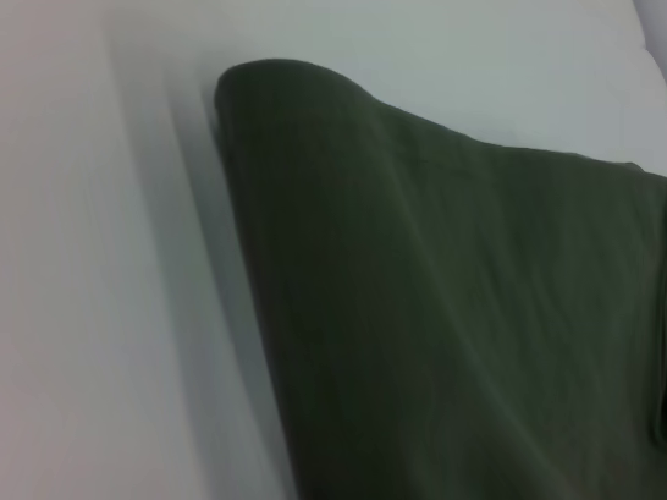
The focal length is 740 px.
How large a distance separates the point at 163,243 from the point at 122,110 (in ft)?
0.123

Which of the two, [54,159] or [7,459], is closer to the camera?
[7,459]

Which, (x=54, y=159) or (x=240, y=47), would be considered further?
(x=240, y=47)

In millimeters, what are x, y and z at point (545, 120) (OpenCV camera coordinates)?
(124, -76, 444)

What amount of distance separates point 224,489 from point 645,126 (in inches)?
21.29

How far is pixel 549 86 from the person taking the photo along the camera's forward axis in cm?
46.9

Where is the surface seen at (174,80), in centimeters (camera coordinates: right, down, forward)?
(-4.6, -4.9, 21.4)

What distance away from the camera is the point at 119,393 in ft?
0.546

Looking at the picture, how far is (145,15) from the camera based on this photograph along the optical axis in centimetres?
21.5

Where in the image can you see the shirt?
(459, 333)

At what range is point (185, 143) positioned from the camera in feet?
0.683

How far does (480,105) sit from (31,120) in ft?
0.836

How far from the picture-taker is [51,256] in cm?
16.5

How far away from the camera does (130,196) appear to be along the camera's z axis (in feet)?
0.614

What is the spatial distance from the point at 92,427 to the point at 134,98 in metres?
0.089

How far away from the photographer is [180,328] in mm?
185

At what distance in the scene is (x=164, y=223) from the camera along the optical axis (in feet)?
0.632

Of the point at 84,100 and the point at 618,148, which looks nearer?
the point at 84,100
